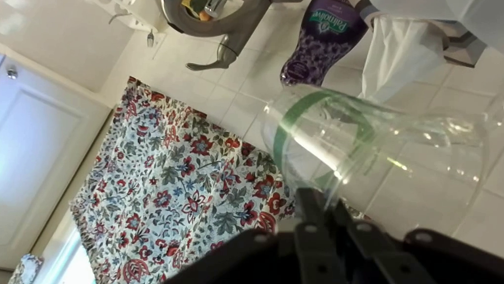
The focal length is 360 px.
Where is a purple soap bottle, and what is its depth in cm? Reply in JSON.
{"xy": [326, 37], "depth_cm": 56.5}
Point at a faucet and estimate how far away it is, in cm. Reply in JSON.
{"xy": [234, 21], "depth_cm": 83.9}
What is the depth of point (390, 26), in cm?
39.2
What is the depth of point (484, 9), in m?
0.196
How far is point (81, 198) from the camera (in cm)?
116.6
